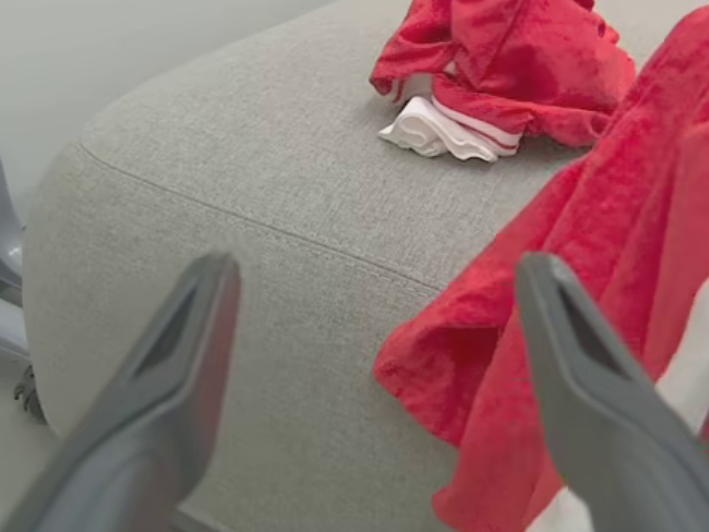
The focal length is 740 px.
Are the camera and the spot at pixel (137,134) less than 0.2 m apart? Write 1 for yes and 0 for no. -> 0
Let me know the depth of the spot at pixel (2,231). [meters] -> The camera is 0.766 m from the spot at pixel (2,231).
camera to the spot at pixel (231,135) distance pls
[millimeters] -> The depth is 428 mm.
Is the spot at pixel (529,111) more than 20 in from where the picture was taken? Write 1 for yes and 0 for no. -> 0
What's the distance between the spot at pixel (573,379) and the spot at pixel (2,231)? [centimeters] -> It's about 78.8 cm.
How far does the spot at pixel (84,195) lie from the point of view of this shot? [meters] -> Close to 0.436 m.
